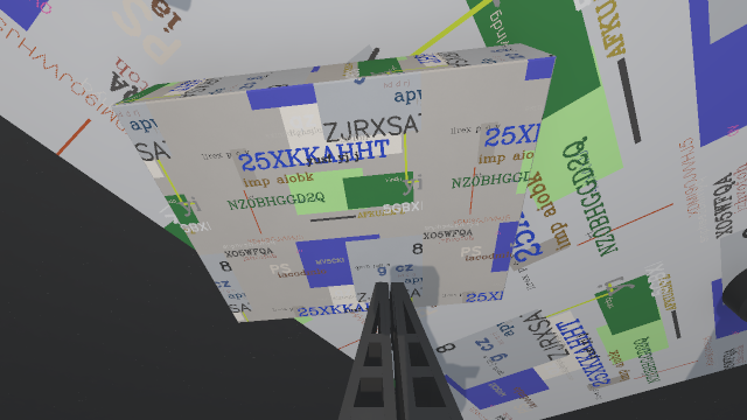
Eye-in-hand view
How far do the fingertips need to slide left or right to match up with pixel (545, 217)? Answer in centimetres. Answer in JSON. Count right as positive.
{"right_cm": 12.8}
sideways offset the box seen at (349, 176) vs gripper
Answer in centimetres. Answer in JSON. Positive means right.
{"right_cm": -1.8}
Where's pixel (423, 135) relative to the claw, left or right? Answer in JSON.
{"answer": "right"}
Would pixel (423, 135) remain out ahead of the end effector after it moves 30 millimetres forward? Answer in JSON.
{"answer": true}
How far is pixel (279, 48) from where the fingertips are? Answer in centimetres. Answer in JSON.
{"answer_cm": 14.0}
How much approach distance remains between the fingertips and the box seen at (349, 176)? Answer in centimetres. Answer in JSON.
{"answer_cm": 6.2}
